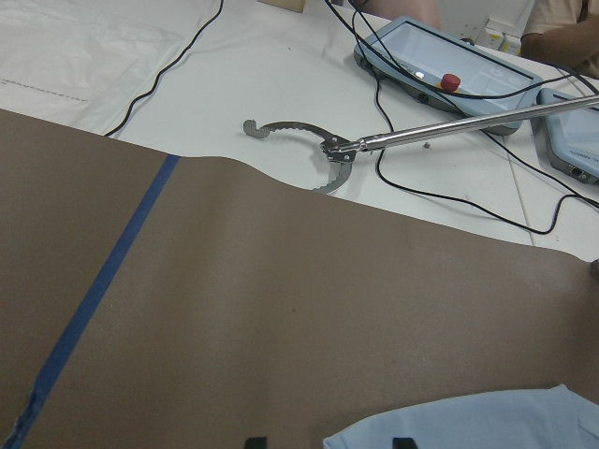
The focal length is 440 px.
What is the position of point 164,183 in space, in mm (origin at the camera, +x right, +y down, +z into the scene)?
(-104, -33, 334)

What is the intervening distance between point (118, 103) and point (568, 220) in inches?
24.14

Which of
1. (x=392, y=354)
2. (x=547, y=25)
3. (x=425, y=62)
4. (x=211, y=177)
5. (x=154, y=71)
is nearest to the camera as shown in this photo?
(x=392, y=354)

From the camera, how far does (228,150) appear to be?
54.0 centimetres

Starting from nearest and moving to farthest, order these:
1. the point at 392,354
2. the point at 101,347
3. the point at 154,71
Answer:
the point at 101,347 < the point at 392,354 < the point at 154,71

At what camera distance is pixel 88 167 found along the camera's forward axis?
329 mm

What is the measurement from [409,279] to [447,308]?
3.3cm

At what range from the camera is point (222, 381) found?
24.5cm

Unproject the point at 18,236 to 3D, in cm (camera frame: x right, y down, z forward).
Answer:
(-18.1, 0.6, 27.8)

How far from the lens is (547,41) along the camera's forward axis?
109.3 centimetres

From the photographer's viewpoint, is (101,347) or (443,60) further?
(443,60)

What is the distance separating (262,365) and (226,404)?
3.0cm

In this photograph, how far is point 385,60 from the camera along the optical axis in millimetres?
715

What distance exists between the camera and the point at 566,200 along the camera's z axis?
0.615 meters

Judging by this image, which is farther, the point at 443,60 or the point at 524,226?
the point at 443,60

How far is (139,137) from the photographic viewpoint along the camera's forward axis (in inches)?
20.57

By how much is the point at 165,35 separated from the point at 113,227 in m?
0.503

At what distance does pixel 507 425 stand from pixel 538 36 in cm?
114.4

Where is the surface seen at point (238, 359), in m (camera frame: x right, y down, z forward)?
(-0.036, 0.078, 0.255)

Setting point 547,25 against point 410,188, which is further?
point 547,25

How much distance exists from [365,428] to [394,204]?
1.104 feet

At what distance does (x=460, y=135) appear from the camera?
0.672 meters

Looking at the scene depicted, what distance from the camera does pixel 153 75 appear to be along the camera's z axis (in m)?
0.611
